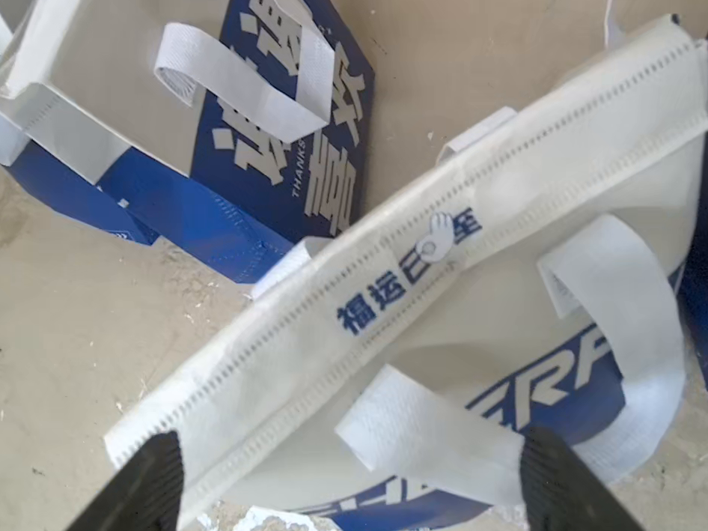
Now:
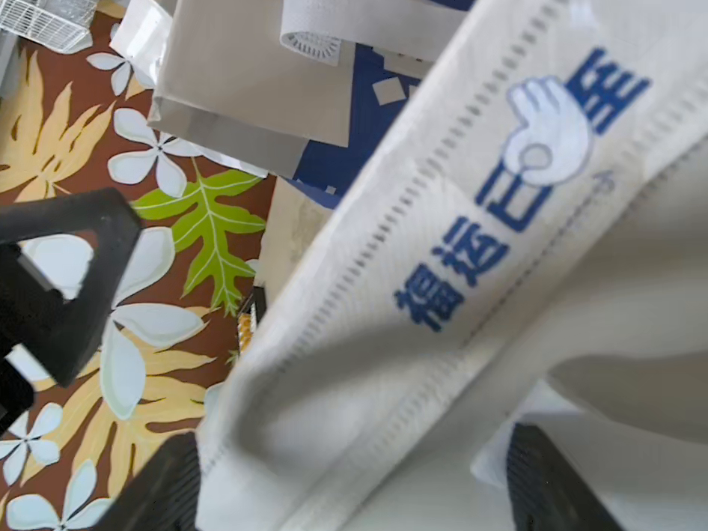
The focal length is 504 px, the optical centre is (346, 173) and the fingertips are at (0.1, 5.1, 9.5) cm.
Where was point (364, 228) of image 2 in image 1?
[337, 267]
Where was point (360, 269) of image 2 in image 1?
[325, 291]
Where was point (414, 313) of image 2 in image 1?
[345, 322]
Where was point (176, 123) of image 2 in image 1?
[7, 103]
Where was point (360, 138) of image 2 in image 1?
[199, 173]
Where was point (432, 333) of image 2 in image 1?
[352, 335]
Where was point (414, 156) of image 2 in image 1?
[380, 234]
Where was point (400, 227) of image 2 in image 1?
[356, 270]
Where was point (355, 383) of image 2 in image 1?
[295, 365]
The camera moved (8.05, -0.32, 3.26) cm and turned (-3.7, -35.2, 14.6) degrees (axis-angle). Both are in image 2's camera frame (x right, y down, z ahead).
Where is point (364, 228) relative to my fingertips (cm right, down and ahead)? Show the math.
Match in image 1: (337, 267)
Lens distortion: small
With the camera's turn undone = (337, 267) rotated by (3.7, 35.2, -14.6) degrees = (710, 203)
Parallax in x = 710 − 364 = 346 px
Pixels from centre = 710 − 346 = 364 px
Depth = (focal length × move right − pixels from centre × move ahead) ÷ parallax = (504 × 8.05 − 364 × 3.26) ÷ 346 = (4057.2 − 1186.64) ÷ 346 = 2870.56 ÷ 346 = 8.3 cm
Right of the camera = (x − centre x) × depth ÷ focal length = (364 − 346) × 8.3 ÷ 504 = 0.3 cm
Down from the camera = (y − centre y) × depth ÷ focal length = (228 − 173) × 8.3 ÷ 504 = 0.9 cm
Offset = (right, down, depth) − fingertips = (0.3, 0.9, 8.3) − (0.1, 5.1, 9.5) = (0.2, -4.2, -1.2) cm
Would the fingertips close on that exact spot? no
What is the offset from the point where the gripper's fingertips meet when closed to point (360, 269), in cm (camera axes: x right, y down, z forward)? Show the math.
Match in image 1: (325, 291)
Lens distortion: small
With the camera's turn undone = (325, 291) rotated by (3.7, 35.2, -14.6) degrees = (701, 233)
Parallax in x = 701 − 360 = 341 px
Pixels from centre = 701 − 346 = 355 px
Depth = (focal length × move right − pixels from centre × move ahead) ÷ parallax = (504 × 8.05 − 355 × 3.26) ÷ 341 = (4057.2 − 1157.3) ÷ 341 = 2899.9 ÷ 341 = 8.5 cm
Right of the camera = (x − centre x) × depth ÷ focal length = (360 − 346) × 8.5 ÷ 504 = 0.2 cm
Down from the camera = (y − centre y) × depth ÷ focal length = (269 − 173) × 8.5 ÷ 504 = 1.6 cm
Offset = (right, down, depth) − fingertips = (0.2, 1.6, 8.5) − (0.1, 5.1, 9.5) = (0.1, -3.5, -1.0) cm
Would the fingertips close on that exact spot? no
